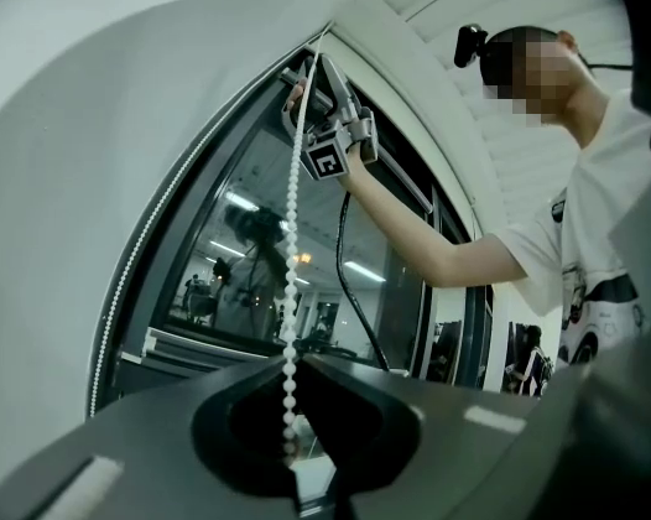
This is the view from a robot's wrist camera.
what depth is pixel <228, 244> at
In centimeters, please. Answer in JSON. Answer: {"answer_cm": 28.5}
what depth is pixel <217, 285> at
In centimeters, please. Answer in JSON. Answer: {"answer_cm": 26.3}
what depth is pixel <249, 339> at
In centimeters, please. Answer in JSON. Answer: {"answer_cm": 27.7}
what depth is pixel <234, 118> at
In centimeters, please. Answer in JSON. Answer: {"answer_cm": 28.7}
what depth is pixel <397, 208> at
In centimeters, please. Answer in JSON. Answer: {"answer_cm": 30.8}
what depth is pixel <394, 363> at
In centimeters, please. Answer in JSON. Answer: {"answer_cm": 54.0}
